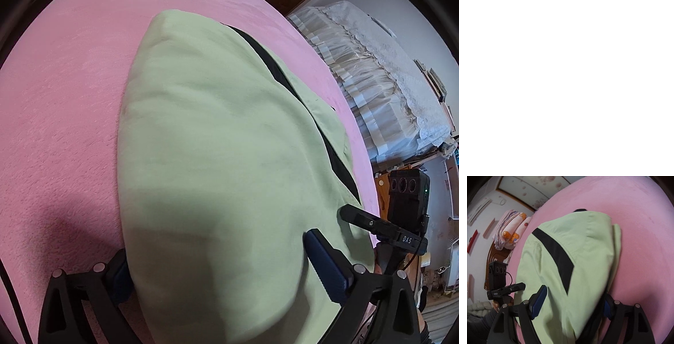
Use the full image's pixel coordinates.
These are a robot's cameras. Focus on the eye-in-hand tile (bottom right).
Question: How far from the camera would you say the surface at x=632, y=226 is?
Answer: The scene depth at the surface at x=632, y=226 is 0.07 m.

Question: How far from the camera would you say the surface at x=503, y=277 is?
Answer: The scene depth at the surface at x=503, y=277 is 0.20 m.

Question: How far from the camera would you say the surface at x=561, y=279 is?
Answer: The scene depth at the surface at x=561, y=279 is 0.11 m.

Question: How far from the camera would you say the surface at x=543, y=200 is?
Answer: The scene depth at the surface at x=543, y=200 is 1.52 m.

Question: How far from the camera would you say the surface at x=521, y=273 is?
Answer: The scene depth at the surface at x=521, y=273 is 0.18 m.

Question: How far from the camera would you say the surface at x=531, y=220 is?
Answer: The scene depth at the surface at x=531, y=220 is 1.14 m.

